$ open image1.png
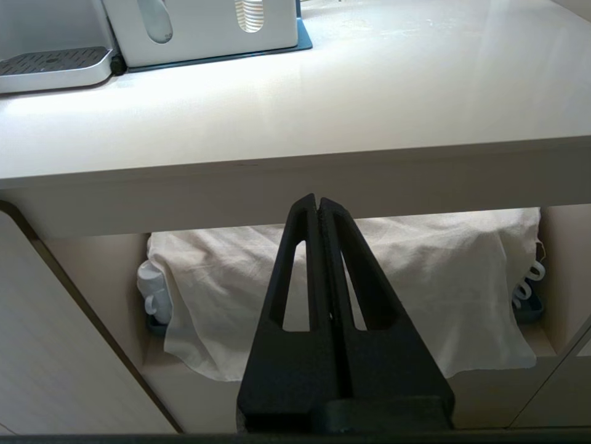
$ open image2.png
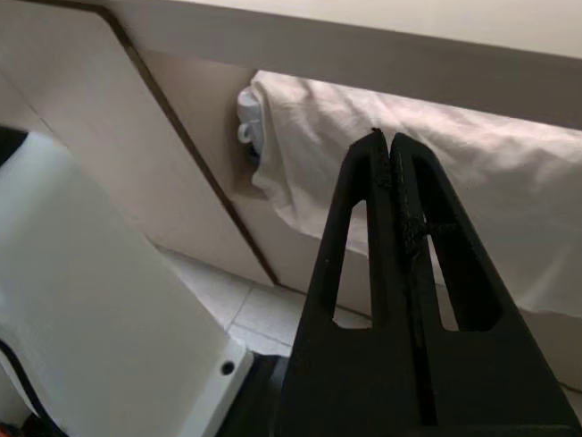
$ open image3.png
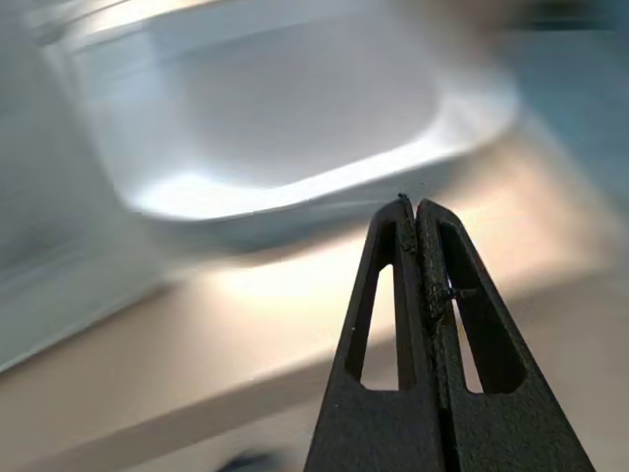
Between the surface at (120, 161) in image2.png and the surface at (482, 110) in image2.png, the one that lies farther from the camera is the surface at (120, 161) in image2.png.
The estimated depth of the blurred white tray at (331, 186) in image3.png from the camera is 20.6 in.
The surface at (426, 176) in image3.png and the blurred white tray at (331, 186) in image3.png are 4.1 in apart.
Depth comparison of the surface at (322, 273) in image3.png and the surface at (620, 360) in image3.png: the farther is the surface at (620, 360) in image3.png.
